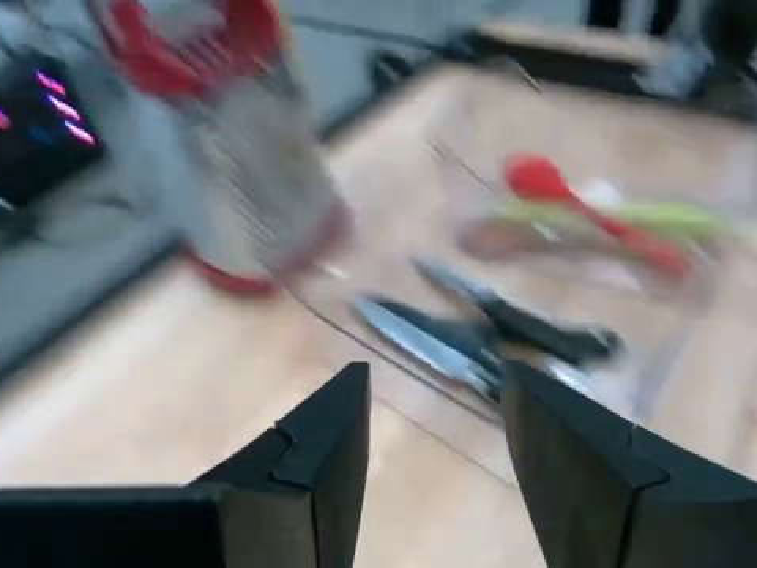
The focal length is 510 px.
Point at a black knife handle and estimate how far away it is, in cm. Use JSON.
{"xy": [581, 346], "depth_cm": 38.1}
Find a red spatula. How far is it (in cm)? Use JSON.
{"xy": [535, 180], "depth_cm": 49.7}
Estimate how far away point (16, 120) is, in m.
1.470
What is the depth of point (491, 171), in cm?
56.4
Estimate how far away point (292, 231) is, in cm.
45.8
